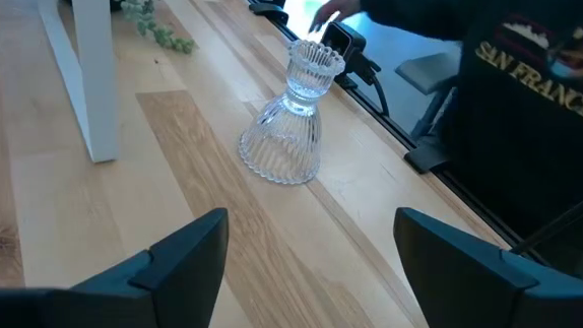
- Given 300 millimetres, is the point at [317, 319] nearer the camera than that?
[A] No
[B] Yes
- B
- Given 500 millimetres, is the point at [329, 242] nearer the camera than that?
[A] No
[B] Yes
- B
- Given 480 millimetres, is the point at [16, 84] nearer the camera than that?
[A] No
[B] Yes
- B
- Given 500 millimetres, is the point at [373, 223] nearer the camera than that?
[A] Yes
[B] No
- A
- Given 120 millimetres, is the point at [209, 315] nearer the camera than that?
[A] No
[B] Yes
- B
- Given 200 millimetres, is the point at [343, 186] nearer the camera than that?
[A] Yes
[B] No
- B
